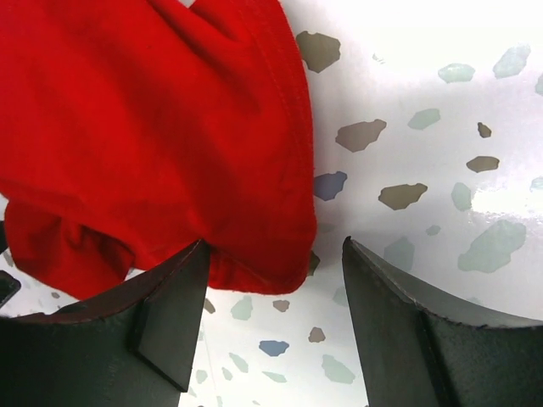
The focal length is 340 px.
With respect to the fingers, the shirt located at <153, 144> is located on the left.
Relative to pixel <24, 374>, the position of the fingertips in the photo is higher.
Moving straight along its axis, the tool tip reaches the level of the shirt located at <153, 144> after 3.7 centimeters.
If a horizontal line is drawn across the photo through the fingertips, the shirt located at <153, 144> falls above it.
